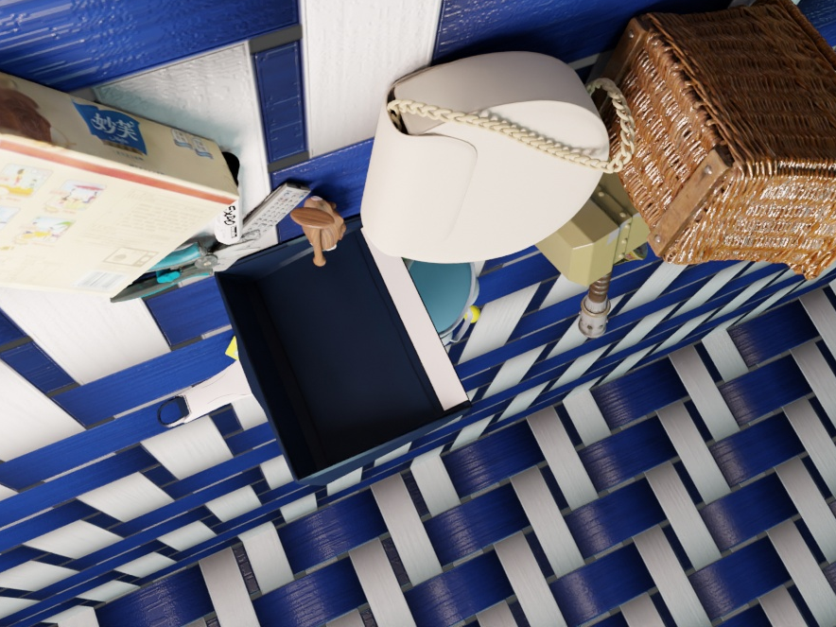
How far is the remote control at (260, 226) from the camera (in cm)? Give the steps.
Opposite edges: (304, 183), (219, 271)
Physical span parallel to the image plane ≈ 11.5 cm
Apparent span = √((304 - 219)² + (271 - 183)²) = 122 px
Focal length ≈ 870 px
Distance = focal length × physical span / apparent span = 870 × 11.5 / 122 = 82.0 cm
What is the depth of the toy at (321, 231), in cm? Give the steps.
Opposite edges: (297, 207), (325, 264)
Physical span parallel to the image plane ≈ 6.0 cm
Apparent span = √((325 - 297)² + (264 - 207)²) = 64 px
Distance = focal length × physical span / apparent span = 870 × 6.0 / 64 = 81.6 cm
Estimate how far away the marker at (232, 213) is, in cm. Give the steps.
Opposite edges: (232, 153), (224, 244)
Physical span parallel to the image plane ≈ 7.7 cm
Apparent span = √((232 - 224)² + (244 - 153)²) = 91 px
Distance = focal length × physical span / apparent span = 870 × 7.7 / 91 = 73.6 cm
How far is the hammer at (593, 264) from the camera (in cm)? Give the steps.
Opposite edges: (615, 174), (586, 337)
Physical span parallel to the image plane ≈ 21.2 cm
Apparent span = √((615 - 586)² + (337 - 174)²) = 166 px
Distance = focal length × physical span / apparent span = 870 × 21.2 / 166 = 111.1 cm
